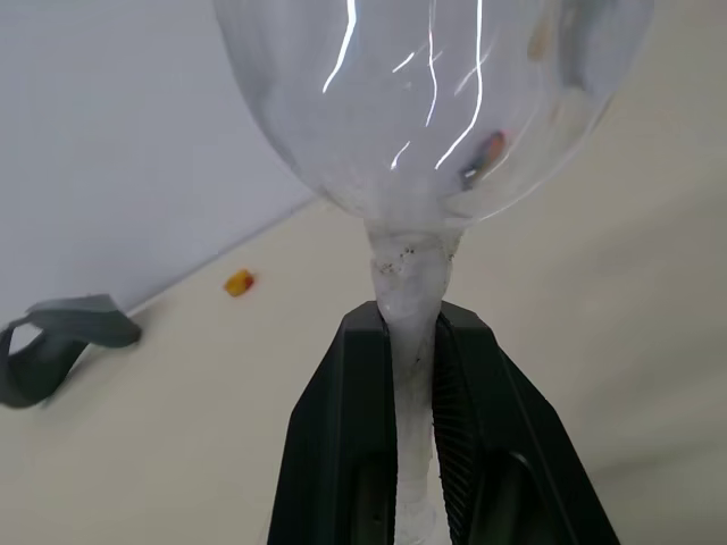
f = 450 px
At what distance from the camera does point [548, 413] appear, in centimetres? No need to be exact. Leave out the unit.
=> 7
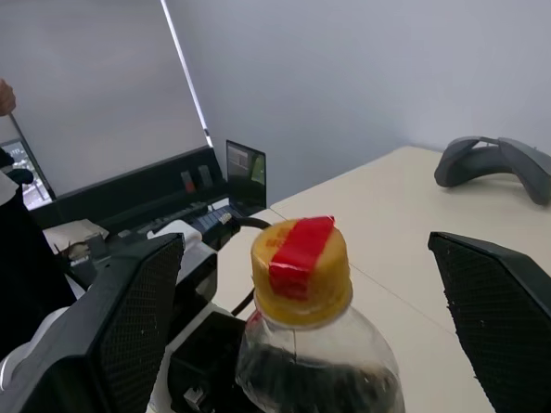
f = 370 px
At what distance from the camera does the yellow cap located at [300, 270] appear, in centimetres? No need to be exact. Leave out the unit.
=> 9
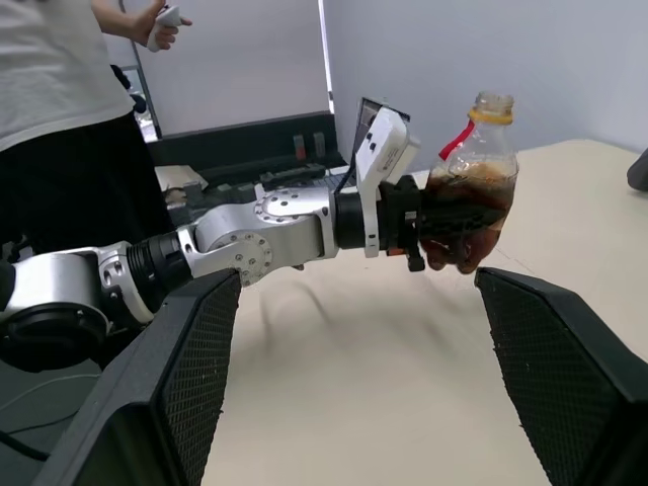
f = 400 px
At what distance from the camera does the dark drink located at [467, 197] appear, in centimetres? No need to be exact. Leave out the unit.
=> 30
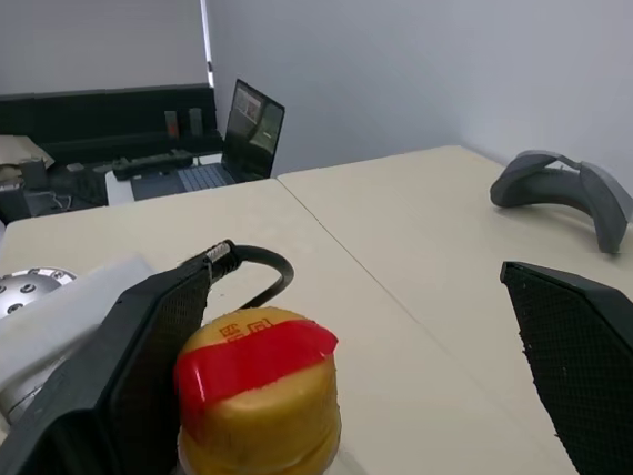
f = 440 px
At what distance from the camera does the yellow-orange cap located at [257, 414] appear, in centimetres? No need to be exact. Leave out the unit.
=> 7
